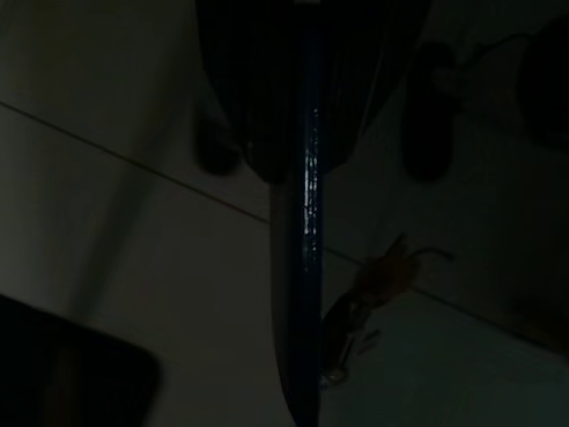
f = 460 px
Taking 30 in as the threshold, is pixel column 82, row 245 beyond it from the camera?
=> Nope
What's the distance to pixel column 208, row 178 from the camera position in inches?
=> 25.3 in
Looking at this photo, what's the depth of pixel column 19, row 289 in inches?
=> 23.7 in
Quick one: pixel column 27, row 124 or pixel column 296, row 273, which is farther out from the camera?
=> Pixel column 27, row 124
